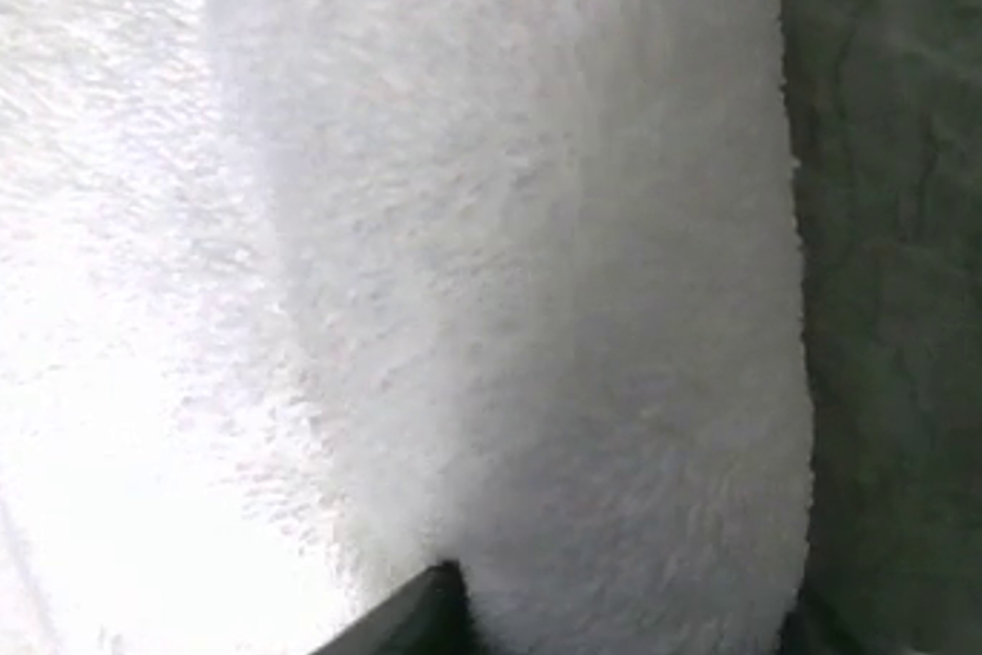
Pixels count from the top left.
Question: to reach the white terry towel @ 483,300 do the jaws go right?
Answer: No

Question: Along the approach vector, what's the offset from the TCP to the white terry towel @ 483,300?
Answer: 0.008 metres

